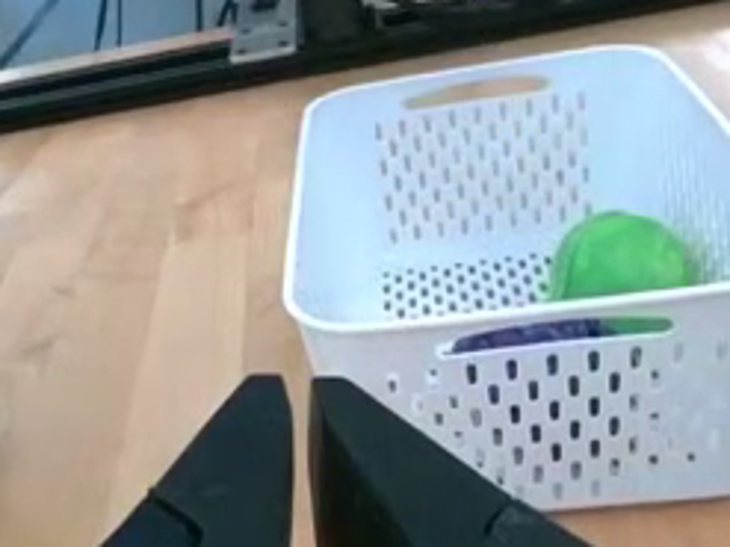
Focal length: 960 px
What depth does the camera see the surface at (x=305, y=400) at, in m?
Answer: 0.384
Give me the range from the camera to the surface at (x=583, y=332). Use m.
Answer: 0.269
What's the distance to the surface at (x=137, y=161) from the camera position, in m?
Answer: 0.623
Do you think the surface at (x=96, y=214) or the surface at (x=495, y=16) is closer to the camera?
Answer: surface at (x=96, y=214)
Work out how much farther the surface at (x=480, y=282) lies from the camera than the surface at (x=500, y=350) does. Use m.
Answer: 0.164
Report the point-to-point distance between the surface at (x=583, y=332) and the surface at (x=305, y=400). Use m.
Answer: 0.145
